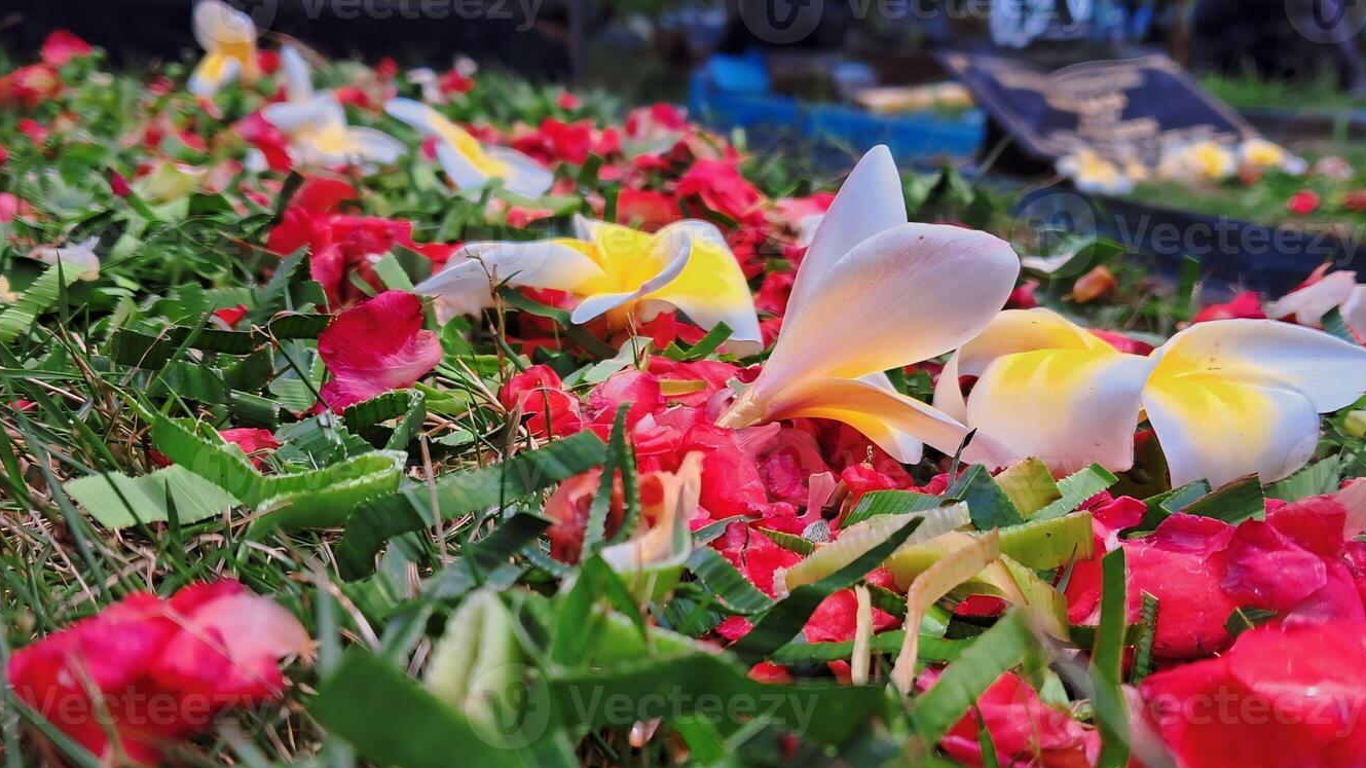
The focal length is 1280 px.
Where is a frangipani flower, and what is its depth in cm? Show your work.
Position in the image: (1176, 384)
Edge pixels: (939, 394), (1362, 394)
Span in pixels = 1362 − 939 = 423 px
Physical span ≈ 7.5 cm
Distance from the camera = focal length × physical span / span in pixels = 1280 × 7.5 / 423 = 22.7 cm
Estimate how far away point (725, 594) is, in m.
0.186
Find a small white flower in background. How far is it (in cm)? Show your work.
Position in the image: (612, 275)
Edge pixels: (414, 289), (747, 282)
Span in pixels = √((747 − 414)² + (289 − 282)²) = 333 px
Physical span ≈ 6.9 cm
Distance from the camera = focal length × physical span / span in pixels = 1280 × 6.9 / 333 = 26.5 cm
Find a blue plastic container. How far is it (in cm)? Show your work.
Position in the image: (824, 122)
Edge pixels: (689, 89), (979, 147)
Span in pixels = √((979 − 689)² + (147 − 89)²) = 296 px
Physical span ≈ 24.9 cm
Distance from the camera = focal length × physical span / span in pixels = 1280 × 24.9 / 296 = 107.7 cm
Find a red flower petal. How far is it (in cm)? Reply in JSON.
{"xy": [1299, 720], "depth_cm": 15.8}
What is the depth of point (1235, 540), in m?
0.198
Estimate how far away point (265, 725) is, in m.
0.164
